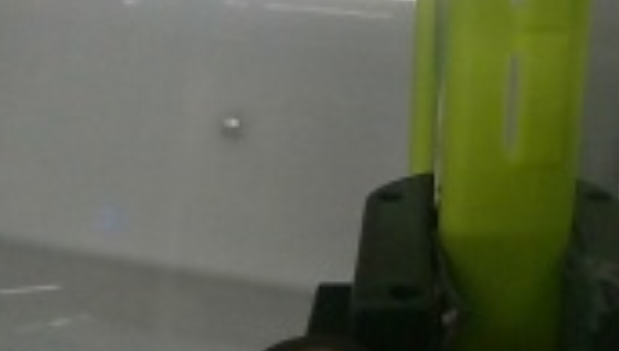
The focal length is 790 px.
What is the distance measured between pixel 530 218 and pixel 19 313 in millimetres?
212

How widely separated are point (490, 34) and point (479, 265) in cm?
2.4

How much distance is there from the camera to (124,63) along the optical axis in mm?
250

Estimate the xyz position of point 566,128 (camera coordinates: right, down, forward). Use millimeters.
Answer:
(26, -5, 78)

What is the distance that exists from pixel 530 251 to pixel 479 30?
0.078 feet

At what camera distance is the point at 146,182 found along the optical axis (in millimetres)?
245

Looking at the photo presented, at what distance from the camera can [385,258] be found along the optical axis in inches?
3.32

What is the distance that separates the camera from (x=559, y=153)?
0.079 meters

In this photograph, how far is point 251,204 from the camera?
0.768 ft

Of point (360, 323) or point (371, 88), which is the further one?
point (371, 88)

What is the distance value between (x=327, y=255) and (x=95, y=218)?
74 millimetres

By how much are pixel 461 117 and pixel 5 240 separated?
212 millimetres

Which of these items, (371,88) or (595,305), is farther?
(371,88)

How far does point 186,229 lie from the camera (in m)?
0.240

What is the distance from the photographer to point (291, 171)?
0.231 metres

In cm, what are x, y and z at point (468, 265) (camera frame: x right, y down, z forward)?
(1.7, 1.0, 8.3)

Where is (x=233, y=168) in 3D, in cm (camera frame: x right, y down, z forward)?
(-2.1, -0.2, 23.7)

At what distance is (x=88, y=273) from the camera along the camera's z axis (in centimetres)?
24.9

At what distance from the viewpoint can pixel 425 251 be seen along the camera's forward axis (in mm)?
85

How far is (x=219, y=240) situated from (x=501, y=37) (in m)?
0.169
